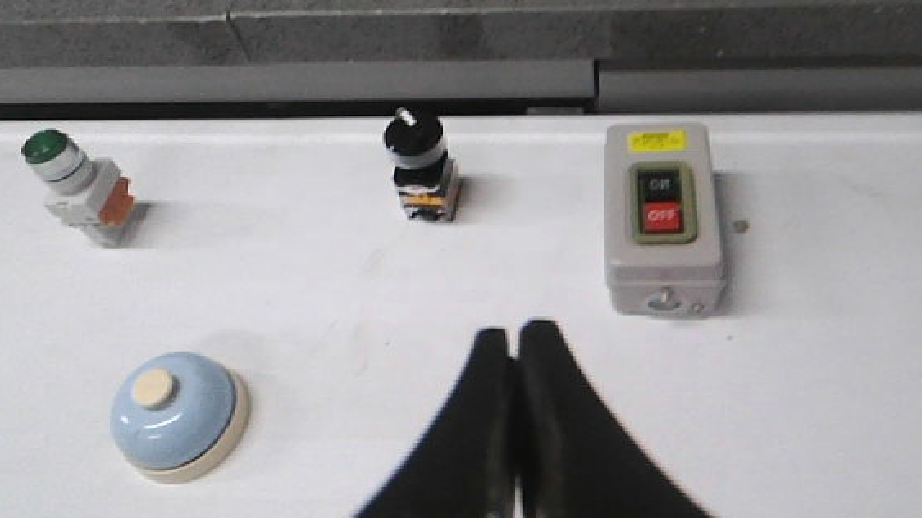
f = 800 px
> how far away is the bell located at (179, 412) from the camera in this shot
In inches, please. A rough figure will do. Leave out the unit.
15
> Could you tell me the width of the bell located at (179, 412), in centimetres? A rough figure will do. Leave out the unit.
6
